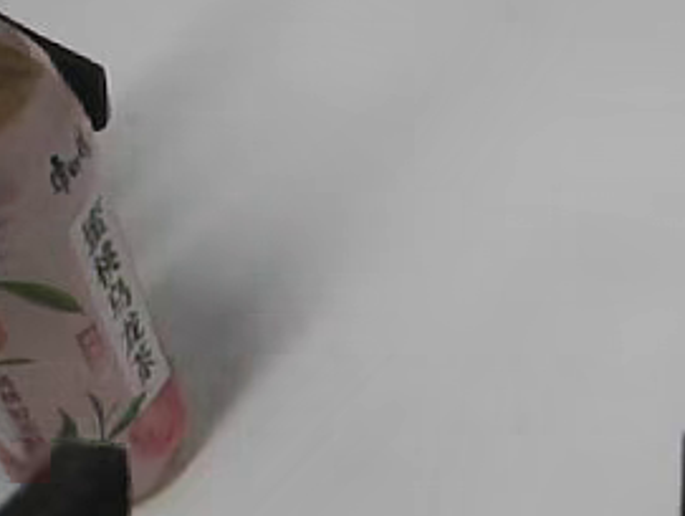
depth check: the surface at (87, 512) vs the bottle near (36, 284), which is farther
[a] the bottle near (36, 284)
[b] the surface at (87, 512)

[a]

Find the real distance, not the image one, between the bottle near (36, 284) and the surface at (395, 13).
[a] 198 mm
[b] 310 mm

[b]

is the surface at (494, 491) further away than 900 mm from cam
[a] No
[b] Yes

[a]

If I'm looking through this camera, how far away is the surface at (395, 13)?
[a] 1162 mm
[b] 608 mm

[b]

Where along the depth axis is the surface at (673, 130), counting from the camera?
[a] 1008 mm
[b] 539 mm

[b]

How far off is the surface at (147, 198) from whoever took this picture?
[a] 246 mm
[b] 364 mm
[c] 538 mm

[c]

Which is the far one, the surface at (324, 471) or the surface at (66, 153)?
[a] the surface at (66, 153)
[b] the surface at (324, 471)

[b]

